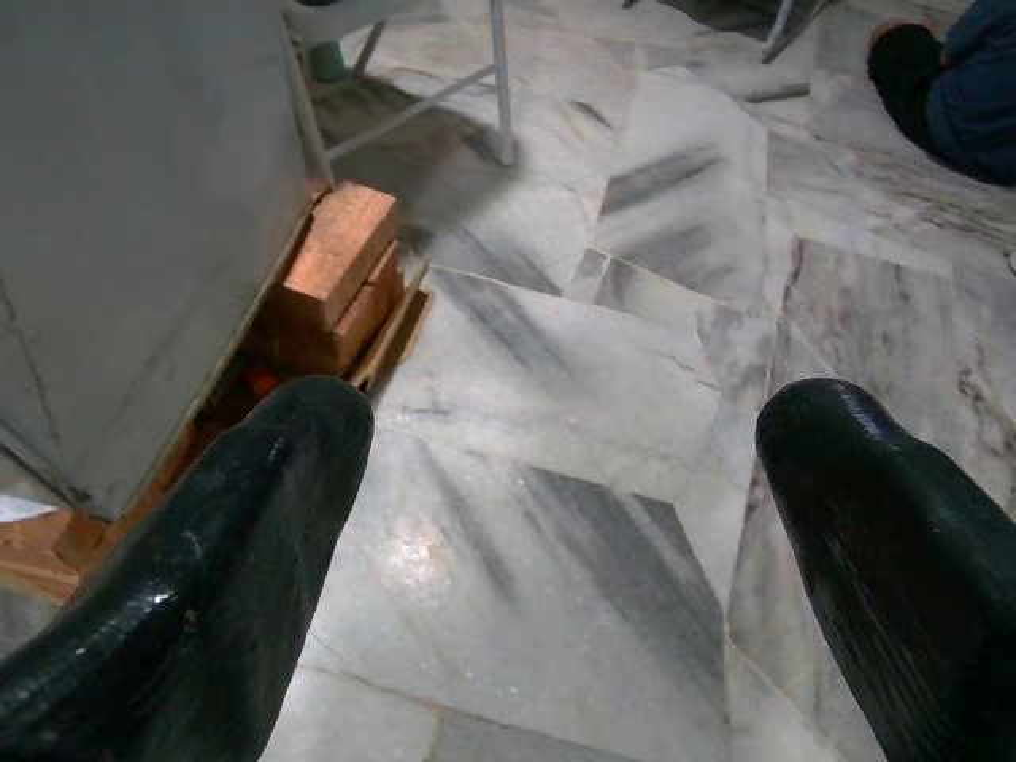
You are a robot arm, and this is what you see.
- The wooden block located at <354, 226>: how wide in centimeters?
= 8.8
